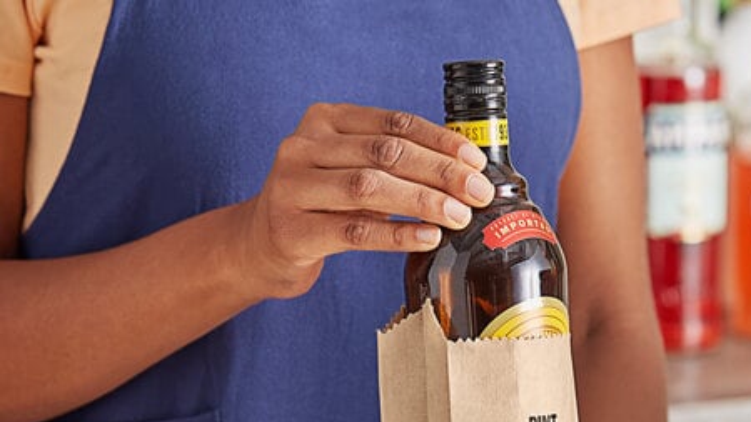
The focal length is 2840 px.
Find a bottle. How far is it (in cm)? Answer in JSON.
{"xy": [498, 234], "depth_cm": 133.3}
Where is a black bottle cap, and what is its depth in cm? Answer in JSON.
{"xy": [476, 90], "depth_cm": 132.2}
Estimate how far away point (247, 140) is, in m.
1.710
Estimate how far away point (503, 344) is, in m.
1.323
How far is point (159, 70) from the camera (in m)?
1.687
